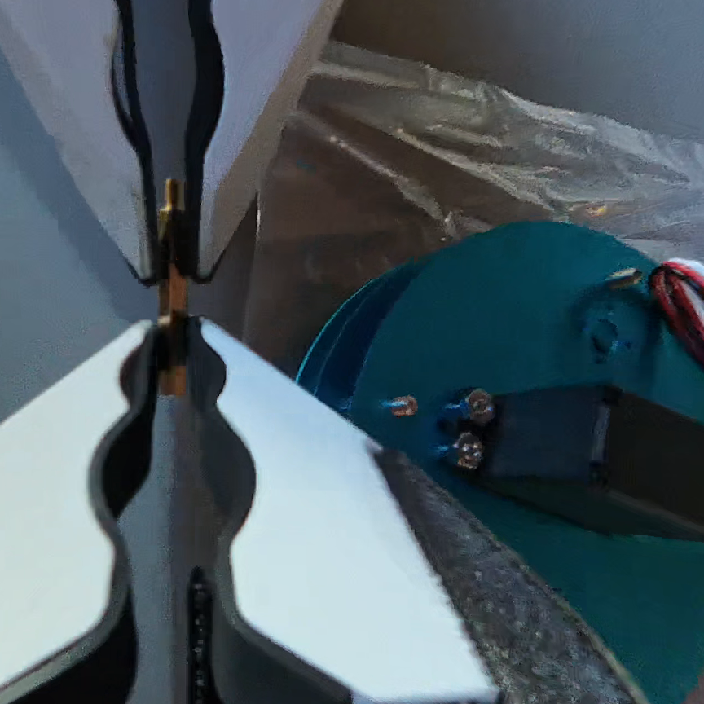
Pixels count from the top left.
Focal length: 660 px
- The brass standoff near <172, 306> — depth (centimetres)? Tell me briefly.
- Roughly 13.3 cm.
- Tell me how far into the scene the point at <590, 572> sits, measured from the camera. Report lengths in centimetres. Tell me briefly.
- Its depth is about 16.8 cm.
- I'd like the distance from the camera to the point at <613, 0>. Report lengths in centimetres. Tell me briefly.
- It's about 26.3 cm away.
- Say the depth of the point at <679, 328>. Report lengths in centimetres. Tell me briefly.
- The point at <679, 328> sits about 18.5 cm away.
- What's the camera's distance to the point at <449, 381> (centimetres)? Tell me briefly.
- Somewhere near 15.5 cm.
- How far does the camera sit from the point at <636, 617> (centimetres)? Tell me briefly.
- About 17.4 cm.
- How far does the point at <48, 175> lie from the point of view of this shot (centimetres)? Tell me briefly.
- It's about 15.3 cm away.
